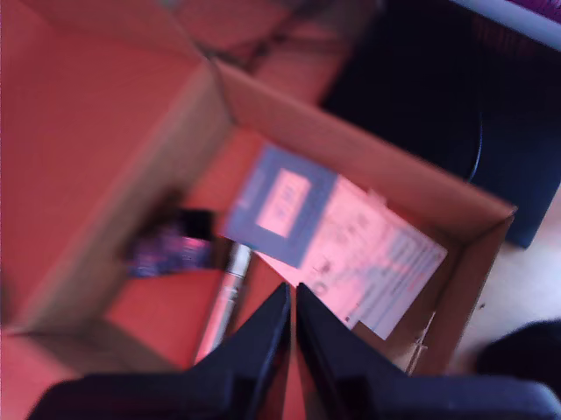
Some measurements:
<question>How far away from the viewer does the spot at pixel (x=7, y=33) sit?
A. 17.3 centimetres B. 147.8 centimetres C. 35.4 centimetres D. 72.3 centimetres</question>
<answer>C</answer>
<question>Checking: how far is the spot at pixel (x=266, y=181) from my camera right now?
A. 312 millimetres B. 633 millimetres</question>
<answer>A</answer>
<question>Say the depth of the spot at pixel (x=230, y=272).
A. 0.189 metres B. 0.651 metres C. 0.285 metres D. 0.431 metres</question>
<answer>C</answer>
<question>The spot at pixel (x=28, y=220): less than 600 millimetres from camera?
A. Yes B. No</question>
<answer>A</answer>
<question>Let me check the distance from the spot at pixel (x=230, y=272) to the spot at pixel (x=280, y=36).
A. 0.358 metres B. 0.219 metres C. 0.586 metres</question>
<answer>B</answer>
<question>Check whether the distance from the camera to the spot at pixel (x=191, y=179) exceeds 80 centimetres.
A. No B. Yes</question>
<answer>A</answer>
